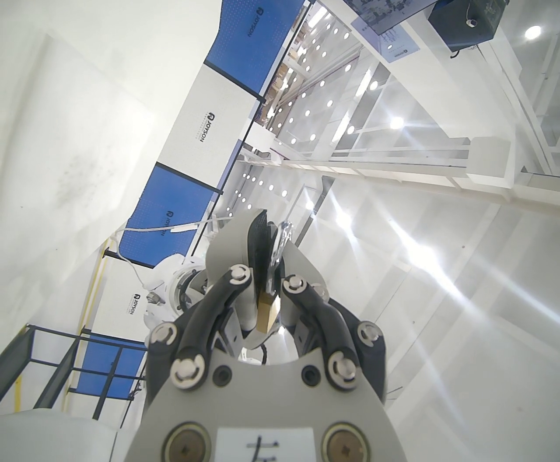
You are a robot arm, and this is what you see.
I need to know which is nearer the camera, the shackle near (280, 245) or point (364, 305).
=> the shackle near (280, 245)
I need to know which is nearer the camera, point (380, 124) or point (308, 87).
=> point (380, 124)
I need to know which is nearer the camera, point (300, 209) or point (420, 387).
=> point (420, 387)
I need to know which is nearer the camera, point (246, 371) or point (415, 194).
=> point (246, 371)
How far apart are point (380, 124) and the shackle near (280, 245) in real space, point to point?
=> approximately 5.55 m
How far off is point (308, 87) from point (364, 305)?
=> approximately 6.17 m
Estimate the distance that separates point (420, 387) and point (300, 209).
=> approximately 4.84 m
